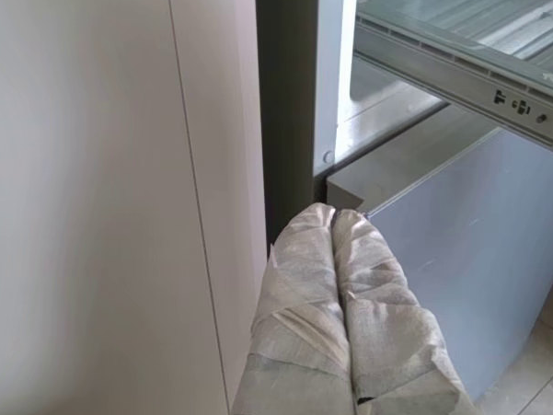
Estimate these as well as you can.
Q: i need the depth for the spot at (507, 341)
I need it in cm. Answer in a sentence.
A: The distance between the lens and the spot at (507, 341) is 114.8 centimetres.
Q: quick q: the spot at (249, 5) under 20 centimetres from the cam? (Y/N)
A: N.
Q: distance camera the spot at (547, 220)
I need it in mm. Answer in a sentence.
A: Along the camera's viewing axis, the spot at (547, 220) is 860 millimetres out.
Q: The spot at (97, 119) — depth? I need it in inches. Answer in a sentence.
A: From where the picture was taken, the spot at (97, 119) is about 15.1 inches away.
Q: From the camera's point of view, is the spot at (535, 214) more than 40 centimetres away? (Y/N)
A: Y.
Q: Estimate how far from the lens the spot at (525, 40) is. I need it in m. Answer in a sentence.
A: Measured from the camera, the spot at (525, 40) is 0.628 metres away.
